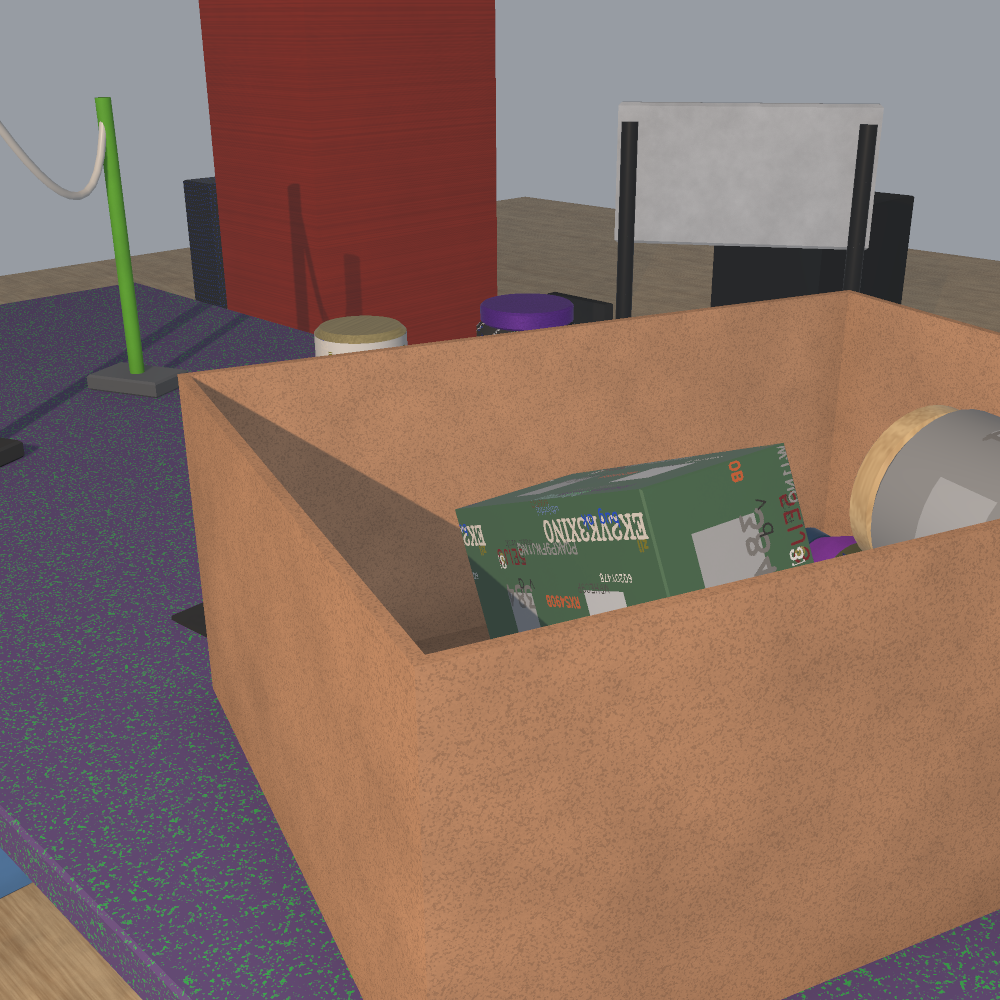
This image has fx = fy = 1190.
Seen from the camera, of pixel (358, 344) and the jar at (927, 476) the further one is pixel (358, 344).
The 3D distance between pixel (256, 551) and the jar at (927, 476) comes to 27.9 centimetres.
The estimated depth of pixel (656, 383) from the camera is 67.1 centimetres.
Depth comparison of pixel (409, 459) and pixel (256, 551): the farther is pixel (409, 459).
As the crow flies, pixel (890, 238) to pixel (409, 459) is 274.8 centimetres.
